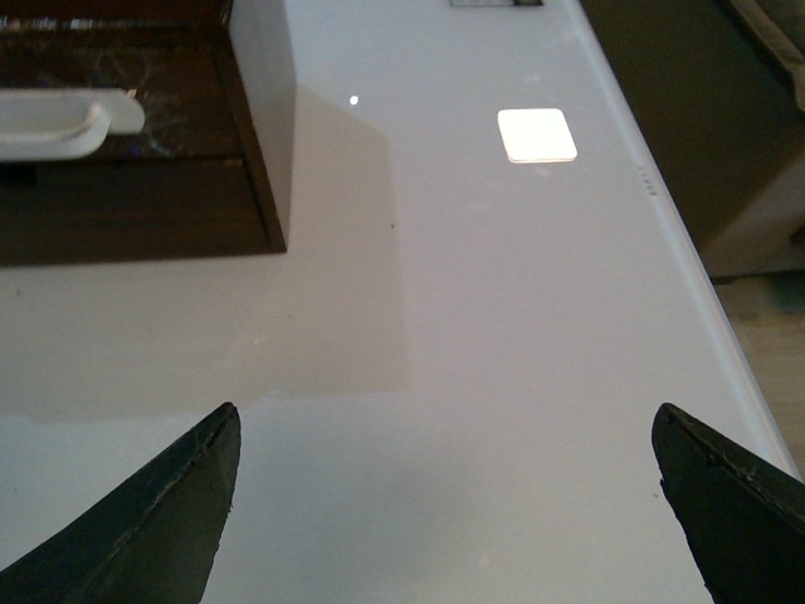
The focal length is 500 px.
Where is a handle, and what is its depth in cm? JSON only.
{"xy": [45, 125], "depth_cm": 29.7}
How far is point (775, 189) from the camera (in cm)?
97.8
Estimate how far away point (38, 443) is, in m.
0.36
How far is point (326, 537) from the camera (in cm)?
33.7
